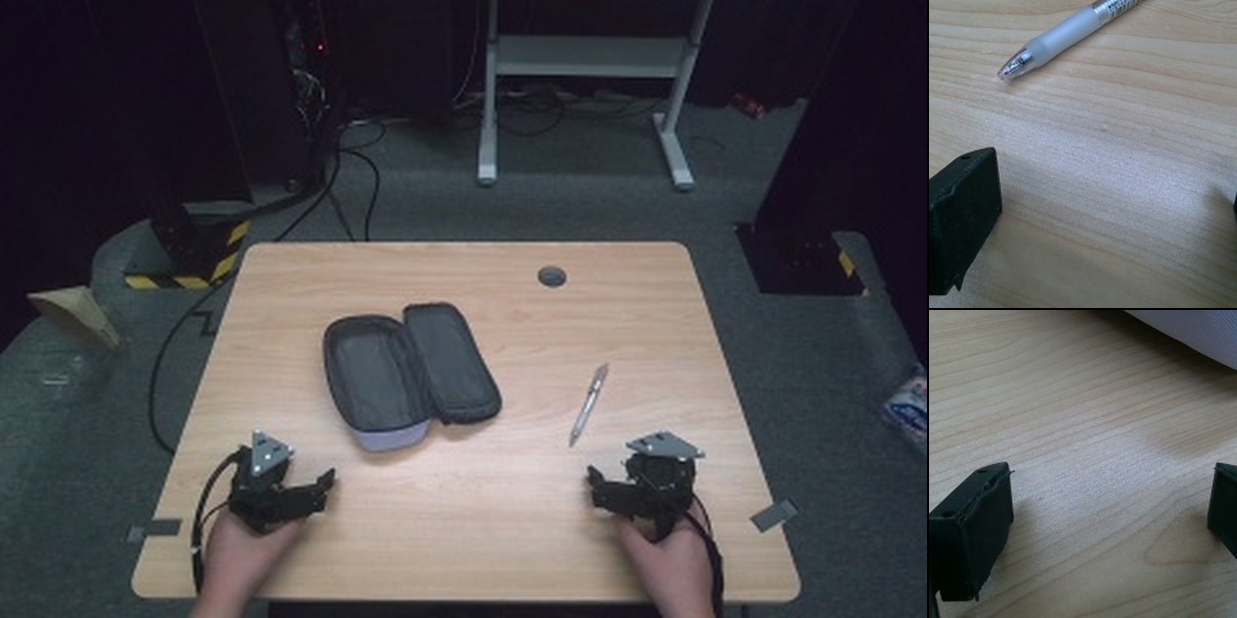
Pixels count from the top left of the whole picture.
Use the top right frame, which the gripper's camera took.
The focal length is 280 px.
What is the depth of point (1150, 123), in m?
0.12
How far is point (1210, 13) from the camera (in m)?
0.15
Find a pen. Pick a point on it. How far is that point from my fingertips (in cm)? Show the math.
Where the fingertips would meet: pixel (1116, 169), depth ≈ 11.2 cm
Pen: pixel (1069, 35), depth ≈ 12.8 cm
Ahead = object depth − fingertip depth = 12.8 − 11.2 = 1.6 cm
Right of the fingertips ≈ -2.0 cm
Down from the fingertips ≈ -6.1 cm
Total distance = √(ahead² + right² + down²) = √(1.6² + (-2.0)² + (-6.1)²) = 6.6 cm
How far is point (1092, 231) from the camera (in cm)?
9.7
